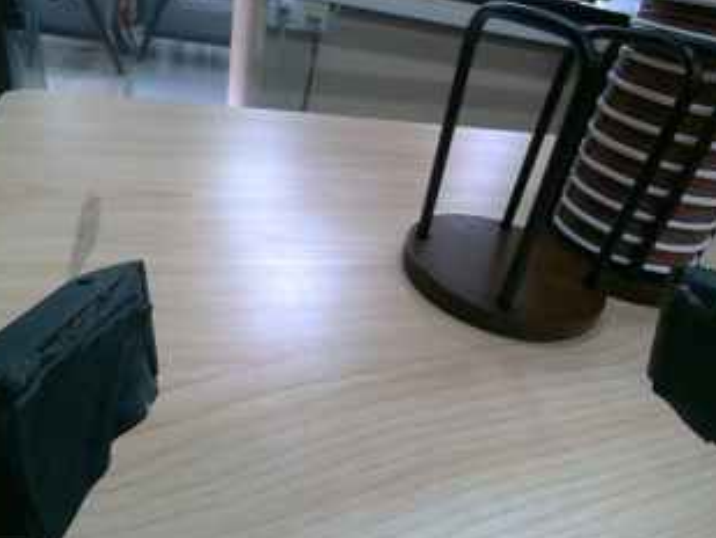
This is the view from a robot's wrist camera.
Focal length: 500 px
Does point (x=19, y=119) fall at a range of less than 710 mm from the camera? yes
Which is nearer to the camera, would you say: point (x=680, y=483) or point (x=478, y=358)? For point (x=680, y=483) versus point (x=478, y=358), closer to the camera is point (x=680, y=483).
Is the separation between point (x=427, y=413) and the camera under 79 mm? no
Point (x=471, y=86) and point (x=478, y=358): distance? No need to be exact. The 3D distance between point (x=471, y=86) and point (x=478, y=358) comes to 1675 mm.
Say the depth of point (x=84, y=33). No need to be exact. Relative to the camera, point (x=84, y=33) sits at a depth of 2739 mm.
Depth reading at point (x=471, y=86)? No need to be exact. Point (x=471, y=86) sits 1720 mm from the camera.
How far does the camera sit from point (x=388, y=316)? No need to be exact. Point (x=388, y=316) appears at a camera distance of 230 mm.
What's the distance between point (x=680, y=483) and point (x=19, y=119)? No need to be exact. A string stretched from point (x=680, y=483) to point (x=19, y=119) would measure 431 mm.
